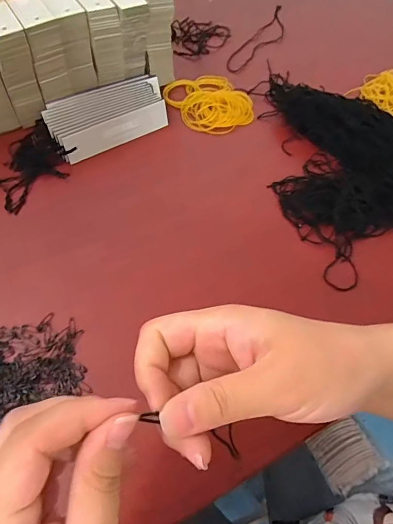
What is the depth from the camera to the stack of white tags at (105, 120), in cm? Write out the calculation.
Edges: (51, 136), (163, 99)
Real size across the view ≈ 13.7 cm
Apparent size = √((163 - 51)² + (136 - 99)²) = 118 px
Focal length ≈ 390 px
Depth = focal length × real size / apparent size = 390 × 13.7 / 118 = 45.3 cm
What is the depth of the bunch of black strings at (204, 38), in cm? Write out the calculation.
Edges: (171, 36), (230, 36)
Real size across the view ≈ 8.8 cm
Apparent size = 230 - 171 = 59 px
Depth = focal length × real size / apparent size = 390 × 8.8 / 59 = 58.2 cm
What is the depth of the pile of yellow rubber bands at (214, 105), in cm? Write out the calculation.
Edges: (166, 103), (253, 104)
Real size across the view ≈ 11.0 cm
Apparent size = √((253 - 166)² + (104 - 103)²) = 87 px
Depth = focal length × real size / apparent size = 390 × 11.0 / 87 = 49.3 cm
